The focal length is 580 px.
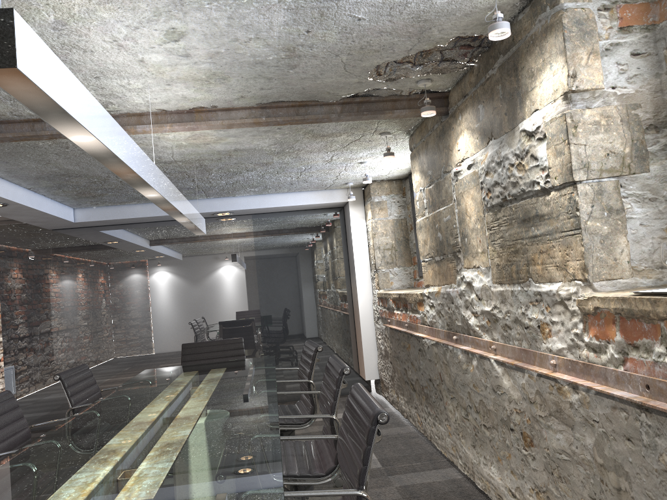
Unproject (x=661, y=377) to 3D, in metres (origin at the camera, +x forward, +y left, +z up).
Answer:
(1.54, -0.88, -0.34)

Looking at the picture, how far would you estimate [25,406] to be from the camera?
19.1ft

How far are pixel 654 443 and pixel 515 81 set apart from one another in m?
1.40

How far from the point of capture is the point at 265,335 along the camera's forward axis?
609 centimetres

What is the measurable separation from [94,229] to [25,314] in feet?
3.56

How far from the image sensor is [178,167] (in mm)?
4283

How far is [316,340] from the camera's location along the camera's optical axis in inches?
242

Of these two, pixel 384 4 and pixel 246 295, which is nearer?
pixel 384 4

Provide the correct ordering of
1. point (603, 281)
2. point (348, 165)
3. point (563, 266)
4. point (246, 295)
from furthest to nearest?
1. point (246, 295)
2. point (348, 165)
3. point (563, 266)
4. point (603, 281)

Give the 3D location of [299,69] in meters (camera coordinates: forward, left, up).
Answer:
(2.59, 0.15, 0.81)

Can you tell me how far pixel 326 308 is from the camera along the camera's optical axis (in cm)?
618

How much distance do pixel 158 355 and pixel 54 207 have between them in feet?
6.03

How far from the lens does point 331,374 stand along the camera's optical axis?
2612 mm

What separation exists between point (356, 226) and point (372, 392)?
178cm

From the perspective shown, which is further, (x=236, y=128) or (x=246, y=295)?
(x=246, y=295)

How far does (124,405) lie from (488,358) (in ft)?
5.72

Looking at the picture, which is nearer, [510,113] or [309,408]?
[510,113]

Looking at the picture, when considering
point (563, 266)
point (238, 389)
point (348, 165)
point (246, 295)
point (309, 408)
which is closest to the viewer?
point (563, 266)

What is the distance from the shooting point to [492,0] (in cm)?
209

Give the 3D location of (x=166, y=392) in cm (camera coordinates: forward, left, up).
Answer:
(297, 86, -73)

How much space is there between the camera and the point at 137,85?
2592 millimetres

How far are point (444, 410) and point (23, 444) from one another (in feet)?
7.71

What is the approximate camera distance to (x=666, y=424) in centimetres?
155
